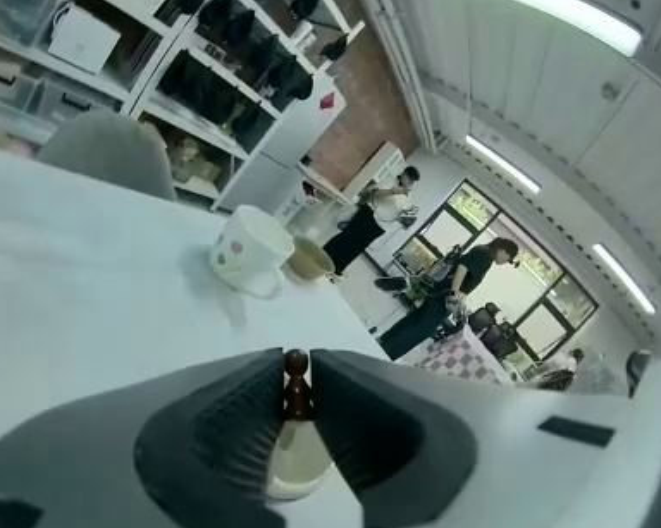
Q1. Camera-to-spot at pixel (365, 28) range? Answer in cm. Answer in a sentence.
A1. It's about 241 centimeters away.

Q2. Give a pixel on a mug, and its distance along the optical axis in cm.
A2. (250, 251), 34 centimeters

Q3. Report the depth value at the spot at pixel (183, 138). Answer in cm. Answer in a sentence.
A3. I'd estimate 186 centimeters.

